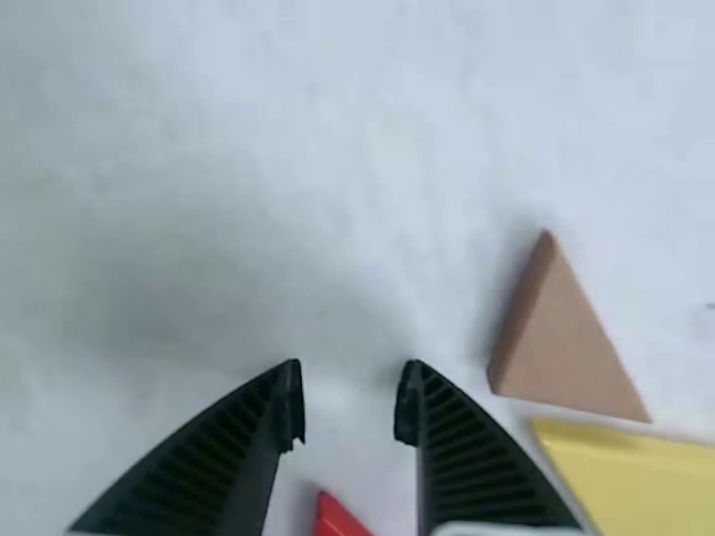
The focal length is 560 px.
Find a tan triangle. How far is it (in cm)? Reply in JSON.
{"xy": [560, 337], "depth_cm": 10.6}
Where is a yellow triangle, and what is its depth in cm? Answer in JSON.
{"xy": [641, 485], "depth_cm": 12.2}
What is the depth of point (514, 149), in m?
0.098
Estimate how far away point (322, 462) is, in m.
0.136
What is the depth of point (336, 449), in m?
0.134
